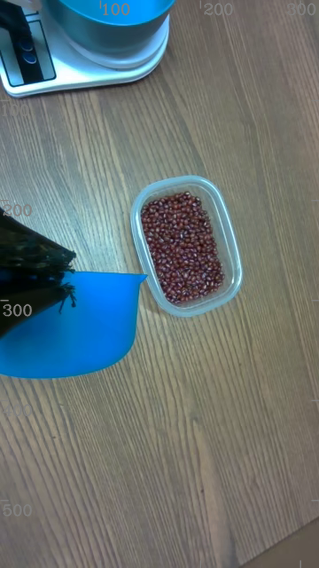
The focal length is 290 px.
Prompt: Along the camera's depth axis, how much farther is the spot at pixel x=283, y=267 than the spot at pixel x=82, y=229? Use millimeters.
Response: 81

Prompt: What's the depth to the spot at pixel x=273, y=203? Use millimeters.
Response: 450

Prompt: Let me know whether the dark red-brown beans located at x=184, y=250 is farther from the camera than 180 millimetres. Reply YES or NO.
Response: YES

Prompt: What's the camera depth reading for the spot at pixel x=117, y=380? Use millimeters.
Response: 392

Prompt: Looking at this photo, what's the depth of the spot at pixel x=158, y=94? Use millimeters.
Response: 398

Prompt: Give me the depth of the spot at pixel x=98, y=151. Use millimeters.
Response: 379

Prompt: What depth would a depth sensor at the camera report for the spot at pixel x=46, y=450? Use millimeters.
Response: 371

